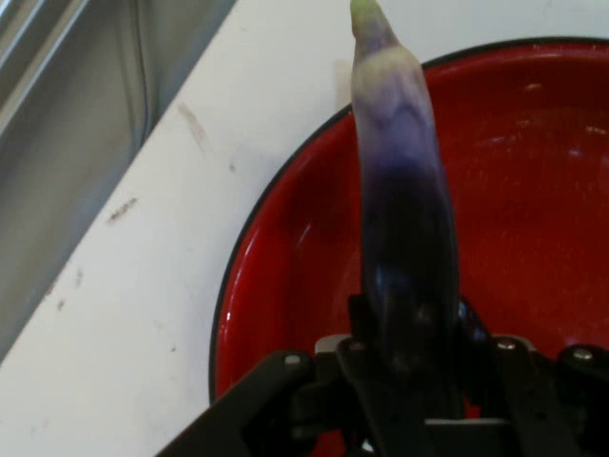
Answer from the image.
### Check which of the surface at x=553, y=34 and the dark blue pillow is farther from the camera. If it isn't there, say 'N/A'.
N/A

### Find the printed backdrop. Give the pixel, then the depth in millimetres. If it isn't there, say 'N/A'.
N/A

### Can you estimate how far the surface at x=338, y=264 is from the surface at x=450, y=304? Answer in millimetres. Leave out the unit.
104

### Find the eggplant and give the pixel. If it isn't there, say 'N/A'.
x=404, y=209

